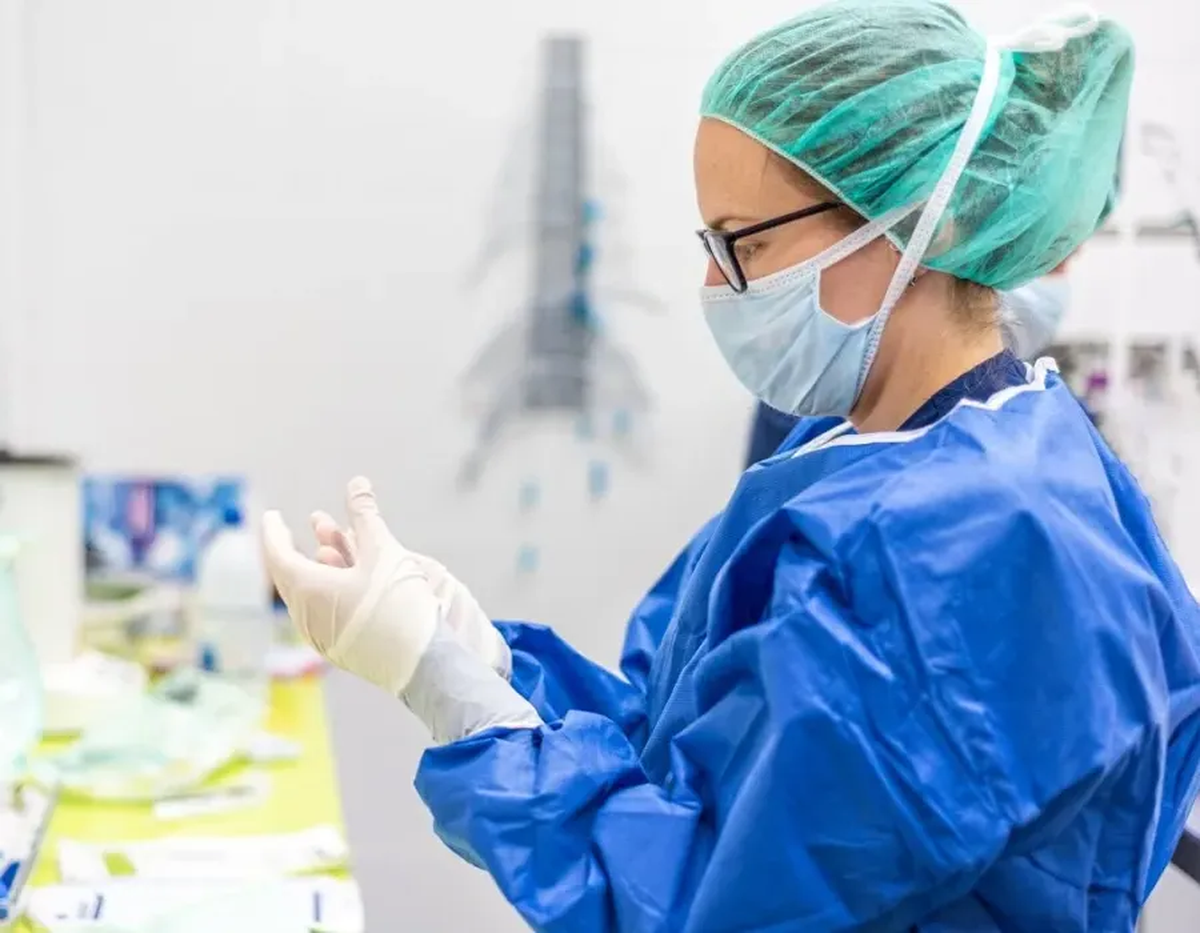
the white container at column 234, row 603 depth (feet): 7
